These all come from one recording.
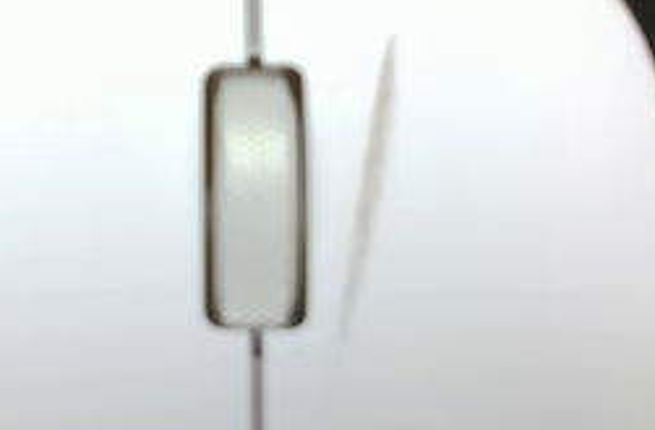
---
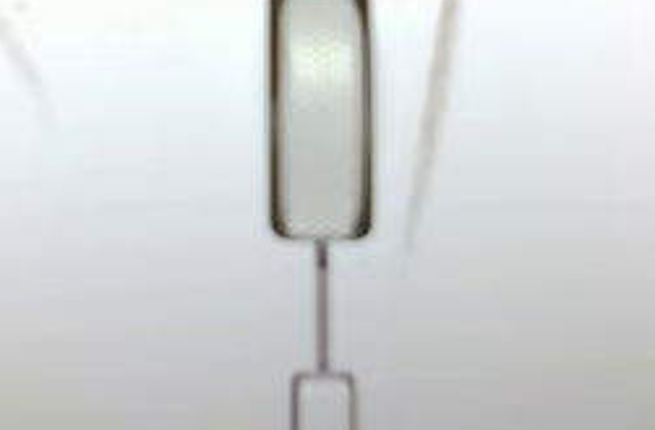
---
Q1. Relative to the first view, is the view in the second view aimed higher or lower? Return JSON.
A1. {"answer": "lower"}

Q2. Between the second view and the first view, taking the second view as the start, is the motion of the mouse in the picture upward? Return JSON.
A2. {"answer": "no"}

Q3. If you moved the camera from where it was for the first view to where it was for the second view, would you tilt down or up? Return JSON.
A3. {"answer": "down"}

